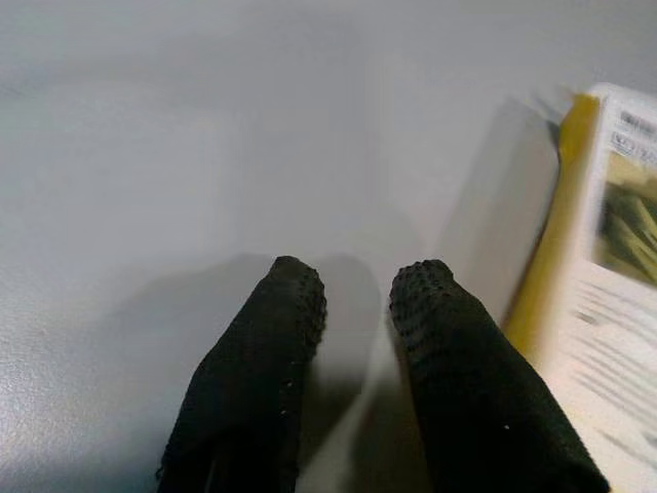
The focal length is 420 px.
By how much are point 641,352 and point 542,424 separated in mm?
57

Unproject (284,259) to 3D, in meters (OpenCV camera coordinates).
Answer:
(-0.010, 0.005, 0.104)

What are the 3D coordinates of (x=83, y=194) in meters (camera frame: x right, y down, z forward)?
(-0.062, -0.012, 0.107)

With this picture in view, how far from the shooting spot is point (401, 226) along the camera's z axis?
0.121m

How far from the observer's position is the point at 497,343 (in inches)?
2.80

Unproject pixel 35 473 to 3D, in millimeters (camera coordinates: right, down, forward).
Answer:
(-55, 44, 79)

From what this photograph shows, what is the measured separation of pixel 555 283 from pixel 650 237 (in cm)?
3.6

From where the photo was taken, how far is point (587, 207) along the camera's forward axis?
0.119 meters

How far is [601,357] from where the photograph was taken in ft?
0.307

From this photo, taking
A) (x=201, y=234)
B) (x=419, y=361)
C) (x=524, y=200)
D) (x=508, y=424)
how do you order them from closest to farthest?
(x=508, y=424), (x=419, y=361), (x=201, y=234), (x=524, y=200)

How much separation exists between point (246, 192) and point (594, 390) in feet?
0.313

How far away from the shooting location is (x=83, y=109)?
117 millimetres

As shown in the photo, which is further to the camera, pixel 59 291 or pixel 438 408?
pixel 59 291

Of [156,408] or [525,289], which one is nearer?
[156,408]

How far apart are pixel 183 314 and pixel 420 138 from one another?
94 mm

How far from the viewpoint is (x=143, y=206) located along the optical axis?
10.8cm

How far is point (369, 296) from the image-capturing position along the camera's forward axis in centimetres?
10.8

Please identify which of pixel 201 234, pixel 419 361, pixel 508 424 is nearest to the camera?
pixel 508 424

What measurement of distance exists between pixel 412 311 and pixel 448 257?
0.035 m

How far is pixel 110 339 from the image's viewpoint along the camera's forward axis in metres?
0.093

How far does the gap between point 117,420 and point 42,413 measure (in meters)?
0.014

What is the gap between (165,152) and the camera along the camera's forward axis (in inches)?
4.58
